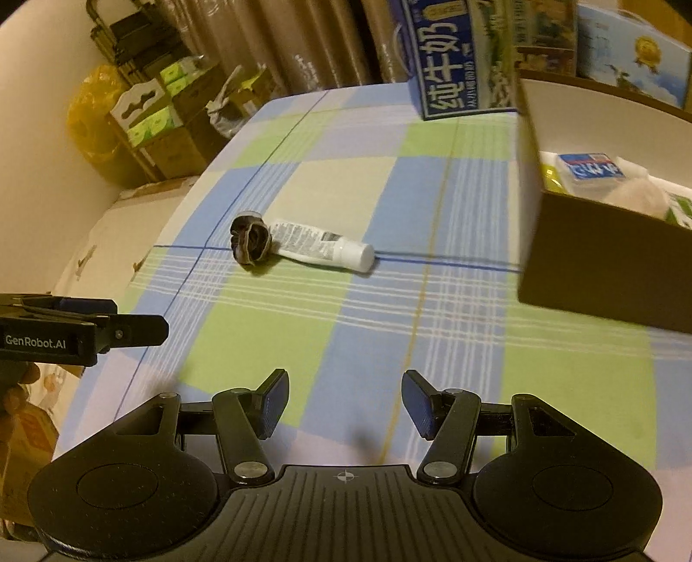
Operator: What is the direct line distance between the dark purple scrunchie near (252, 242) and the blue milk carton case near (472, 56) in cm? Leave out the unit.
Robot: 39.1
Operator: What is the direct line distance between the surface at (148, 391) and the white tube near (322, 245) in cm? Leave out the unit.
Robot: 24.2
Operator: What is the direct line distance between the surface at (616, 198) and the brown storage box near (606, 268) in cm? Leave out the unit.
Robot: 12.8
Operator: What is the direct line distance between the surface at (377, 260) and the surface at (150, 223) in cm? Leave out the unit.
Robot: 107.8
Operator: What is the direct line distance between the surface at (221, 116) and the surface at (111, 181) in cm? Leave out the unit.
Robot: 76.8
